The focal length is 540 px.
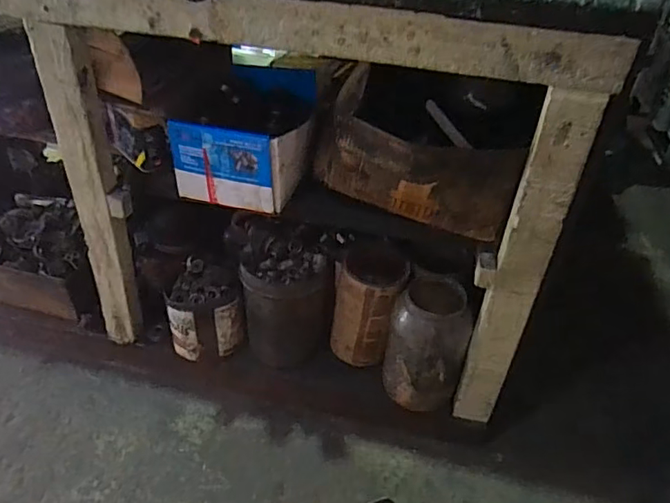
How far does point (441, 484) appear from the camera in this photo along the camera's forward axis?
101.3cm

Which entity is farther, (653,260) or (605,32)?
(653,260)

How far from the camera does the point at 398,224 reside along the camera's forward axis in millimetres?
1061

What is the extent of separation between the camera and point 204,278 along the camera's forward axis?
41.23 inches

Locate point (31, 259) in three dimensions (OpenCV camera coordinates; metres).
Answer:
(-0.602, 0.016, 1.072)

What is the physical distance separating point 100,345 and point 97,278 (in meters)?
0.186

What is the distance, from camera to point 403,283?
97.0cm

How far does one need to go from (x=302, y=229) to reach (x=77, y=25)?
0.491m

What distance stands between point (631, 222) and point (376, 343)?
113.0 cm

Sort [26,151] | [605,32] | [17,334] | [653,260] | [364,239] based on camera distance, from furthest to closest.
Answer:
[653,260] > [26,151] > [17,334] > [364,239] > [605,32]

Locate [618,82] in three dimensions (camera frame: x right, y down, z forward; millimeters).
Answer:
(333, -198, 635)

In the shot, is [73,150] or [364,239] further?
[364,239]

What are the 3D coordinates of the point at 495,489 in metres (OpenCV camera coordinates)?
(0.301, 0.446, 1.012)

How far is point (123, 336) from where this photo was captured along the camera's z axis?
44.71 inches

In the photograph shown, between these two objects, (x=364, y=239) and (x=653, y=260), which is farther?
(x=653, y=260)

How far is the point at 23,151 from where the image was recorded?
142.0 centimetres

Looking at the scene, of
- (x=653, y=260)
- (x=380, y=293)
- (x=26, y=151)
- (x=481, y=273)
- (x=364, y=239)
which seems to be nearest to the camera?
(x=481, y=273)

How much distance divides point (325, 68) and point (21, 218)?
0.725 meters

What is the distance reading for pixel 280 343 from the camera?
3.494 ft

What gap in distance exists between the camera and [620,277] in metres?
1.498

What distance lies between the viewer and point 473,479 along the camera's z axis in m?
1.025

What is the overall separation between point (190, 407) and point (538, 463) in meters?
0.699

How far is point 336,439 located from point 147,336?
45.1cm
